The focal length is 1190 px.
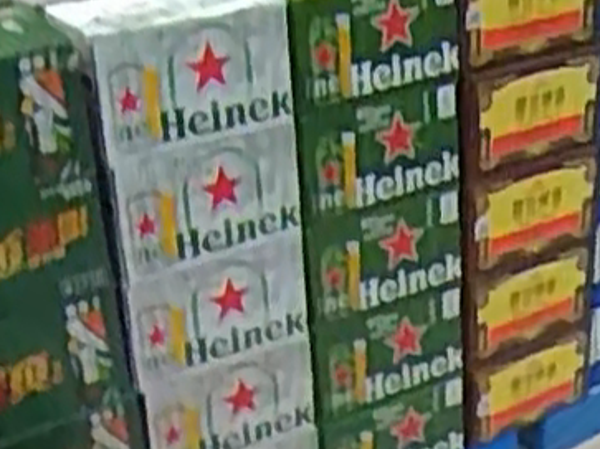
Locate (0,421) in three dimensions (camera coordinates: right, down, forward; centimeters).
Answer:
(-41.6, 27.5, 170.9)

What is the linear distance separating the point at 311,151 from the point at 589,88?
1.795 ft

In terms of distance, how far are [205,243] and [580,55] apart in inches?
29.55

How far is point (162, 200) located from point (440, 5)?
1.743 ft

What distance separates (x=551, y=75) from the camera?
2.00m

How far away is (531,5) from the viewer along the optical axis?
195.0 cm

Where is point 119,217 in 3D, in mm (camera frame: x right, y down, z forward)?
(-249, -10, 1682)

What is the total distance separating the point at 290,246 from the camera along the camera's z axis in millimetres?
1854

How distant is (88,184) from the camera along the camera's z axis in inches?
64.98

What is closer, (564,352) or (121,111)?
(121,111)

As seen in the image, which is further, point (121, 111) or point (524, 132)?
point (524, 132)

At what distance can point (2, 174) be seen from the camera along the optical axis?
1601mm

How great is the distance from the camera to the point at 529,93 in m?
2.00

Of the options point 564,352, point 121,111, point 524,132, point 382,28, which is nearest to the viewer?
point 121,111

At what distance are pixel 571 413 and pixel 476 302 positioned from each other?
17.77 inches

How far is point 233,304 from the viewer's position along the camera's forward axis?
1850 millimetres

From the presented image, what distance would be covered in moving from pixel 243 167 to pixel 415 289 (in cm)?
41.2

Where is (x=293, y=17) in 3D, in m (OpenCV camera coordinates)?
(-0.010, -0.304, 1.753)

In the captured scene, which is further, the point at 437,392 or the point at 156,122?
the point at 437,392

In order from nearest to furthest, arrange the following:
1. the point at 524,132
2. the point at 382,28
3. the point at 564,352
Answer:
the point at 382,28 < the point at 524,132 < the point at 564,352

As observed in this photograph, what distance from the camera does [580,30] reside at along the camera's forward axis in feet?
6.61

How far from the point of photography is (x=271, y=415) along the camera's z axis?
1.96 m

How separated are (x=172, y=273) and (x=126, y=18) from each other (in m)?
0.38
